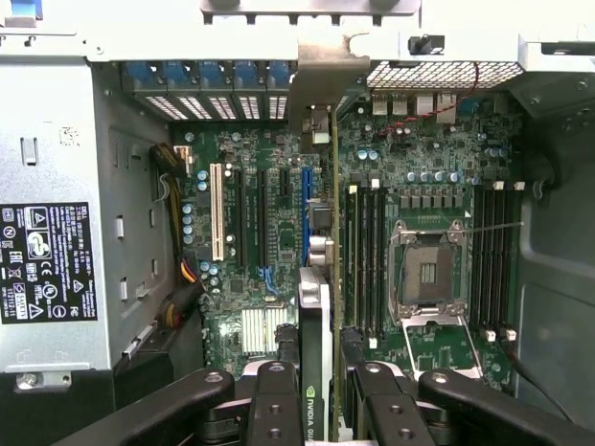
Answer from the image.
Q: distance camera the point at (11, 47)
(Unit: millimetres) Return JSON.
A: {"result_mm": 185}
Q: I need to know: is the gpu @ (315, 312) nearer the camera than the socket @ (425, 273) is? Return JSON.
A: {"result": true}
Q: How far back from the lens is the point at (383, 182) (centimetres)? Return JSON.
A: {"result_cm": 33.4}
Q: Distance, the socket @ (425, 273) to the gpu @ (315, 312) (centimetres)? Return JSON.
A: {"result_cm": 25.6}
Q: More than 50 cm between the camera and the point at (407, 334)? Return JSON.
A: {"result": false}
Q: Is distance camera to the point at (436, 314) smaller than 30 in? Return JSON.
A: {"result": true}
